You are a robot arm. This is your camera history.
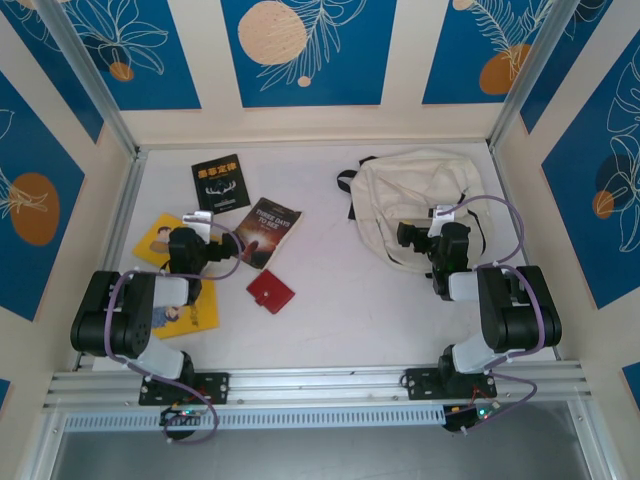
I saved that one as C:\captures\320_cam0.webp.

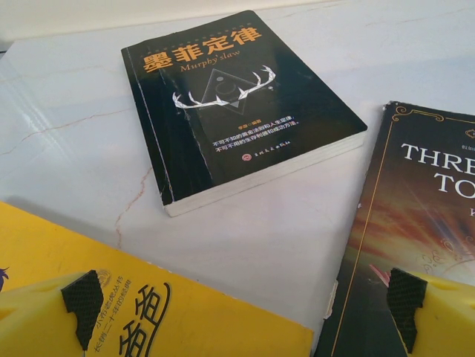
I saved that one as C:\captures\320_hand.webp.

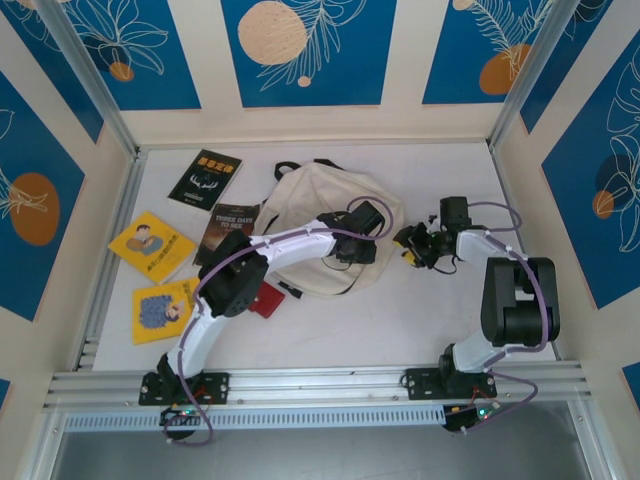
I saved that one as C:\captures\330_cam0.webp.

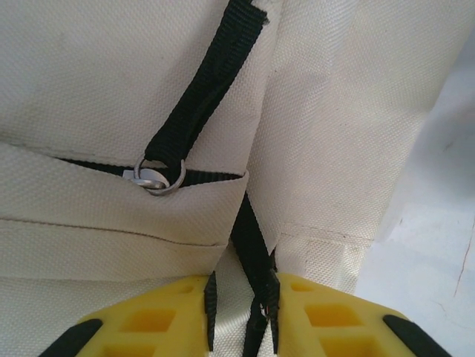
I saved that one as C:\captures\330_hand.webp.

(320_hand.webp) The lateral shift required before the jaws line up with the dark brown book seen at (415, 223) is 9.5 cm to the right.
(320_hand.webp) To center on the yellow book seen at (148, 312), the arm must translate left.
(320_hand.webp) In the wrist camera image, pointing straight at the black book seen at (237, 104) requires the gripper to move up.
